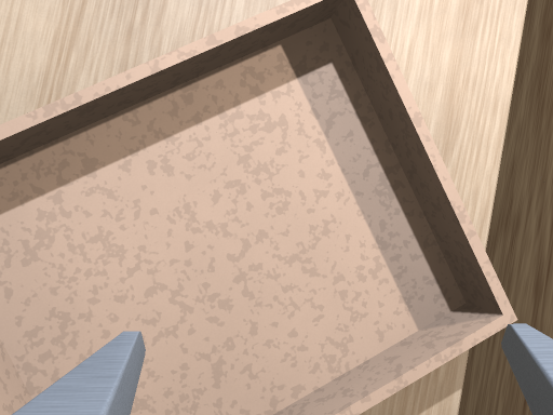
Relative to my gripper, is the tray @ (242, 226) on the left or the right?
Going by the photo, left.
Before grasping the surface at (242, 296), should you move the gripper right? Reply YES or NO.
NO
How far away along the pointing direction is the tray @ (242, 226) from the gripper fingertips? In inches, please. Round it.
Approximately 3 in.
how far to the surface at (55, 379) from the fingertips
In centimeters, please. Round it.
12 cm from the fingertips.
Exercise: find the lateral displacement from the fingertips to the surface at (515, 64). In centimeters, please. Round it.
Estimate: 10 cm to the right.
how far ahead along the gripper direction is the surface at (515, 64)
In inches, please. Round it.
Looks like 6 in.
